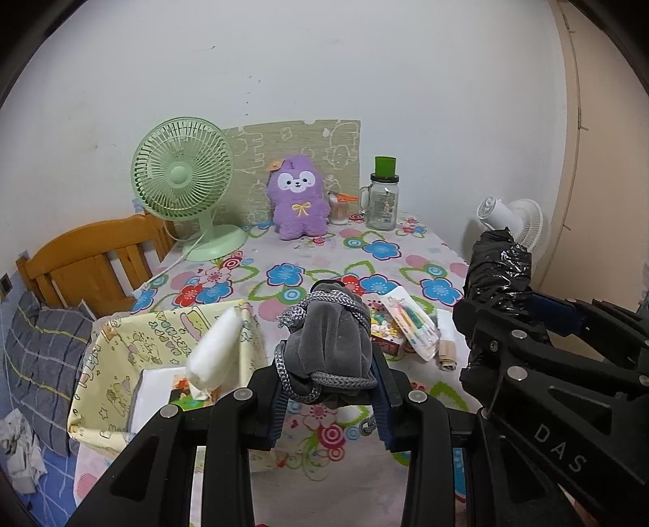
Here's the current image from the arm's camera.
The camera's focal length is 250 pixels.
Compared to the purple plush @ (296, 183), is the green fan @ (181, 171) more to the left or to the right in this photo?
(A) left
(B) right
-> (A)
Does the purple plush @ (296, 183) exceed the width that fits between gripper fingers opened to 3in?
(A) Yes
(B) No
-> (A)
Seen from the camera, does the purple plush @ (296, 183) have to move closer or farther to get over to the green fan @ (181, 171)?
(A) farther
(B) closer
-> (B)
